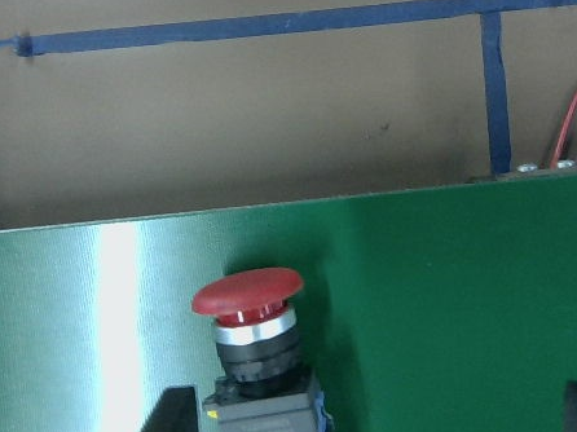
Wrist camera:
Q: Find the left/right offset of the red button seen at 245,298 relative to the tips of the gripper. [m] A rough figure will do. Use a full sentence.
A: The side offset from the fingertips to the red button seen at 245,298 works out to 0.04 metres left.
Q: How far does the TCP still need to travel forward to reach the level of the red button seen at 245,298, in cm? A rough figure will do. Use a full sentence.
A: The approach depth from the fingertips to the red button seen at 245,298 is about 5 centimetres.
